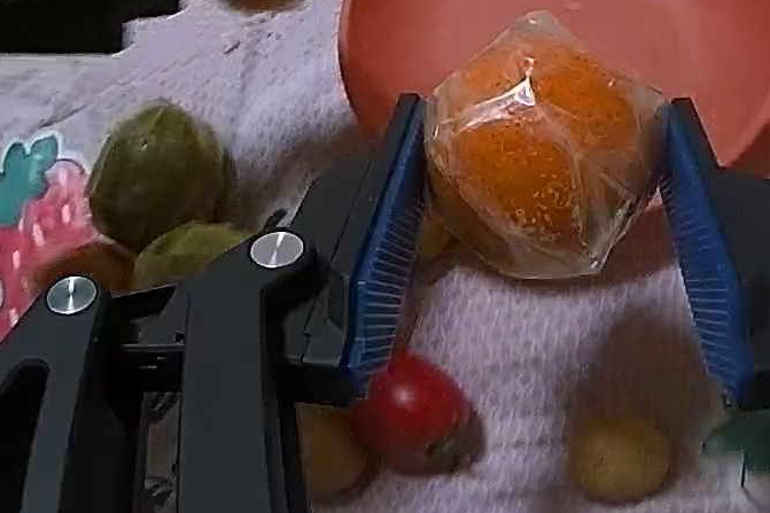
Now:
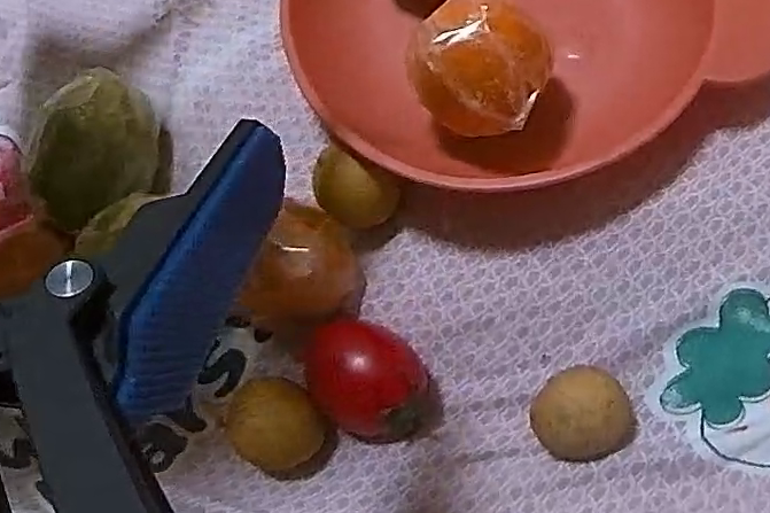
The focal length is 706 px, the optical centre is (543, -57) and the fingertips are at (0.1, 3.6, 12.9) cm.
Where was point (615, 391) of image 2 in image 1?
[656, 438]
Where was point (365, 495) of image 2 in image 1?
out of view
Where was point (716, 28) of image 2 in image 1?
out of view
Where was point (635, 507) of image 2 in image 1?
out of view
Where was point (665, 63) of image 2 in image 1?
[729, 100]
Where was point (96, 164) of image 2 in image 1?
[158, 191]
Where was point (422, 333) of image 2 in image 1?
[470, 370]
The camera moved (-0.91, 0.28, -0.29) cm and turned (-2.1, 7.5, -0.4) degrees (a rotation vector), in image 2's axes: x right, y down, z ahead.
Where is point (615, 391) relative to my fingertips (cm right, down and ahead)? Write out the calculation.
In image 1: (656, 438)
Lens distortion: too large to triangulate
Estimated depth ~ 13.5 cm
Right of the camera ~ 1.6 cm
Down from the camera ~ 10.1 cm
From the fingertips = (right, down, depth) - fingertips = (1.6, 10.1, 13.5) - (0.1, 3.6, 12.9) = (1.5, 6.5, 0.6) cm
Is that point where the fingertips would close? no
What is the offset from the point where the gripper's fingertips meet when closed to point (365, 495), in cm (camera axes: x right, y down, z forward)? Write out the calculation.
In image 1: out of view, so can't triangulate
Estimated depth ~ 12.7 cm
Right of the camera ~ -4.3 cm
Down from the camera ~ 13.3 cm
From the fingertips = (right, down, depth) - fingertips = (-4.3, 13.3, 12.7) - (0.1, 3.6, 12.9) = (-4.4, 9.7, -0.2) cm
Is that point where the fingertips would close? no
